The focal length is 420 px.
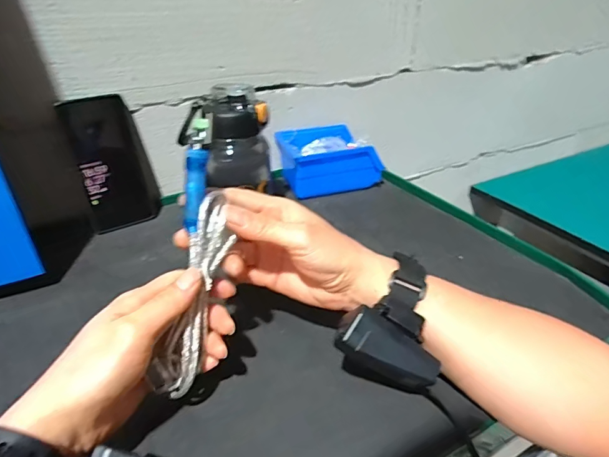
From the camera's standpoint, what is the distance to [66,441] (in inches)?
9.06

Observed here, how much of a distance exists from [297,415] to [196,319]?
111mm

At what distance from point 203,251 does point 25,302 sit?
0.810 ft

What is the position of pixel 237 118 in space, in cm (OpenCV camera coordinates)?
(-7.7, -12.5, 48.0)

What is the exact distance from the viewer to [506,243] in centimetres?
50.2

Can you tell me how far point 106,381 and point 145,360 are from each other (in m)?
0.026

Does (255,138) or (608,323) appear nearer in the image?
(608,323)

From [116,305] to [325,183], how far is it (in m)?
0.387

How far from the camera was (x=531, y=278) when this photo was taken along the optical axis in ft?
1.408

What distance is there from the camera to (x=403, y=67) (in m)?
0.718

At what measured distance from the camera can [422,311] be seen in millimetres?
309

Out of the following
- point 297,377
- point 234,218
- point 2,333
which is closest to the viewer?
point 234,218

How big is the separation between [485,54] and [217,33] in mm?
833

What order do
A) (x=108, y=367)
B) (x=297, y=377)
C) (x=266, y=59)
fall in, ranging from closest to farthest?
(x=108, y=367), (x=297, y=377), (x=266, y=59)

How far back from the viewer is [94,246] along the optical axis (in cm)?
50.2

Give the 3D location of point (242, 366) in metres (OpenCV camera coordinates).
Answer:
(-0.052, 0.115, 0.350)

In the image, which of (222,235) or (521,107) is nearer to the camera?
(222,235)

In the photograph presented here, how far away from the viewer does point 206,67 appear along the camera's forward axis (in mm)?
561

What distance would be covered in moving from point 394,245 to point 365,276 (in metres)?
0.208

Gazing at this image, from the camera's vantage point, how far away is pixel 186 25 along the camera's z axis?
52.7cm

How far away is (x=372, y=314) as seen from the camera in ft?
0.946

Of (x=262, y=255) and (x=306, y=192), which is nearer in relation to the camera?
(x=262, y=255)

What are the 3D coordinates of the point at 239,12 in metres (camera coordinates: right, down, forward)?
(-0.086, -0.284, 0.553)
